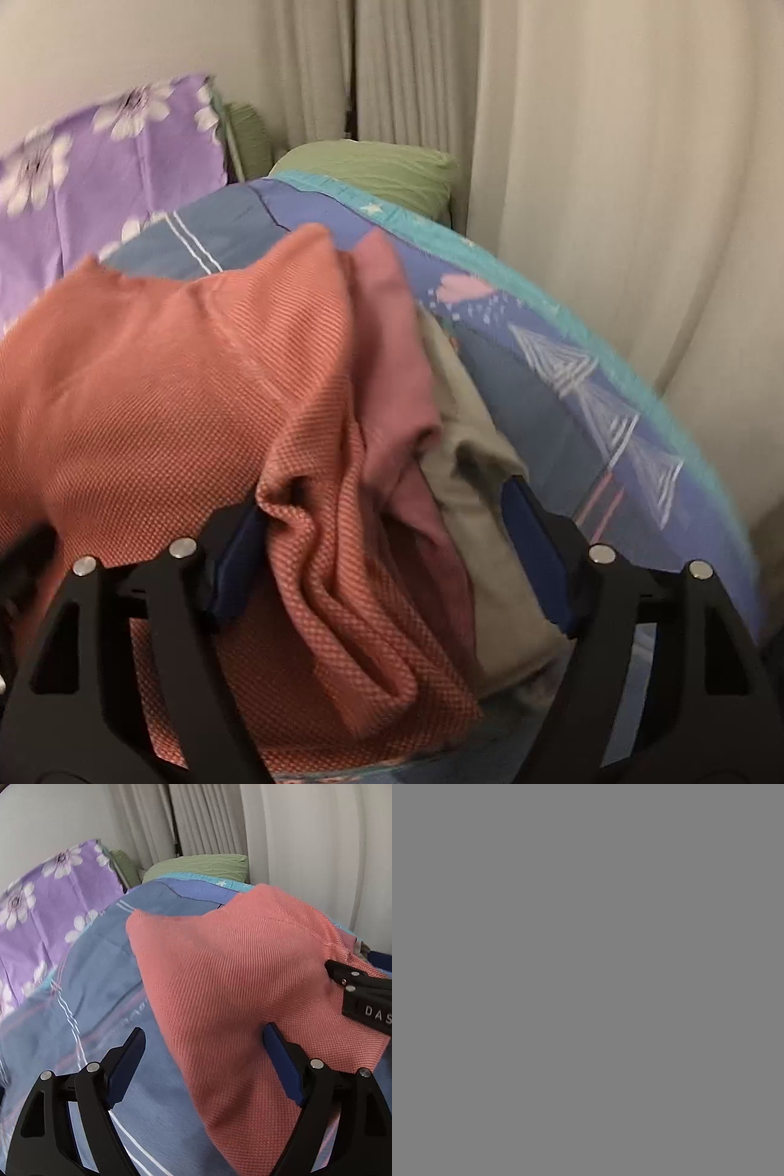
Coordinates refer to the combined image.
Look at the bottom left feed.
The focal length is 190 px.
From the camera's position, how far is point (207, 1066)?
0.087m

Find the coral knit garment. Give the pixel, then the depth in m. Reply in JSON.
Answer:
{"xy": [237, 989], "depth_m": 0.111}

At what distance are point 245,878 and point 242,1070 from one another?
611 mm

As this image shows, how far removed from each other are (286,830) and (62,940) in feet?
3.253

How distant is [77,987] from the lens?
0.390m

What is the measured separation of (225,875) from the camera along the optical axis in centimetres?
51.4

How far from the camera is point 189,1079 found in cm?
8.4

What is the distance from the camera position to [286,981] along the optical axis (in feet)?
0.388

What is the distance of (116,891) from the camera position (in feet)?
2.610

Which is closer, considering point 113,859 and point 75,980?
point 75,980

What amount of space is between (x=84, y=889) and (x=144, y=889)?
1.596 ft

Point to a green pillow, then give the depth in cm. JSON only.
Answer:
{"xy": [202, 866], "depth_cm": 55.7}

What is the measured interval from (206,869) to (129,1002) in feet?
1.625

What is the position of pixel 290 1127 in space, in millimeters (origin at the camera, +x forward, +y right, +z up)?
(63, 47, -76)

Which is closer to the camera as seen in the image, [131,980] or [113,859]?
[131,980]

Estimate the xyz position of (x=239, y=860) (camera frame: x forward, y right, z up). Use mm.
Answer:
(509, 139, 393)

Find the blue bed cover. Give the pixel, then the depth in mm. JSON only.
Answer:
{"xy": [112, 971], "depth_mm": 367}

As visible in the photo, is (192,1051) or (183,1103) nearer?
(192,1051)

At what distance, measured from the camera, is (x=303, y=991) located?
0.382ft

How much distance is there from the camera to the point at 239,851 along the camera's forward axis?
0.591 meters
